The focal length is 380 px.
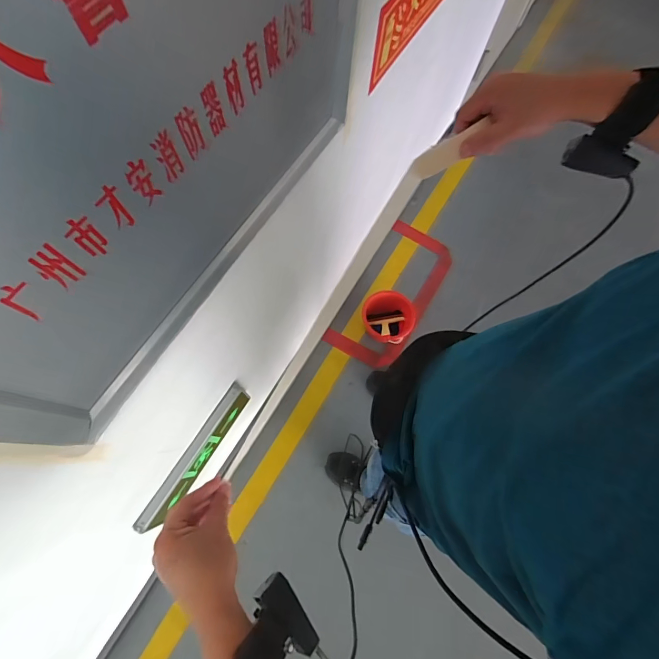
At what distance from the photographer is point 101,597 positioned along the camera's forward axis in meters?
1.356

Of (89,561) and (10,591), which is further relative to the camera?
(89,561)

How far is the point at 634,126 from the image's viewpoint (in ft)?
1.302

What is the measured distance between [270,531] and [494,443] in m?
1.169

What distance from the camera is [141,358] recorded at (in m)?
0.474

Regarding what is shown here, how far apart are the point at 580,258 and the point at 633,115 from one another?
110.4cm

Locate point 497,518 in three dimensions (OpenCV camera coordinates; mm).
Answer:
(128, 143, 288)

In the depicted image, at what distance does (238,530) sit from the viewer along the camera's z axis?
1263 millimetres

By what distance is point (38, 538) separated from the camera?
4.286ft

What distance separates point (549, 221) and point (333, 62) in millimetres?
1491

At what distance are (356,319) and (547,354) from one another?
50.52 inches

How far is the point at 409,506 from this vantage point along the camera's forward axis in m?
0.484

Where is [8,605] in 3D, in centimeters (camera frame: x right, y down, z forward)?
(-101.3, 86.9, 119.6)

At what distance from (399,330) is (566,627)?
4.518ft

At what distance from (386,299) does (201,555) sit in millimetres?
1283

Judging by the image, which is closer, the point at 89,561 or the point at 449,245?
the point at 89,561

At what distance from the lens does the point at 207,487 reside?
1.321 feet

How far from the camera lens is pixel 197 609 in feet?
1.052

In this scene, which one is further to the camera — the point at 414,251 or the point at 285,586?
the point at 414,251

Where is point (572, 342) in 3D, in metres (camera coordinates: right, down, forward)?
(0.184, 0.010, 0.287)

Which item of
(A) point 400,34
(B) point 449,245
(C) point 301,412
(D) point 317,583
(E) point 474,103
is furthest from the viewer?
(B) point 449,245

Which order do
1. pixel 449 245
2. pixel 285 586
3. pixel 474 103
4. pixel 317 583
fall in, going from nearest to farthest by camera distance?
pixel 285 586
pixel 474 103
pixel 317 583
pixel 449 245

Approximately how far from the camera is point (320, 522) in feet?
4.307
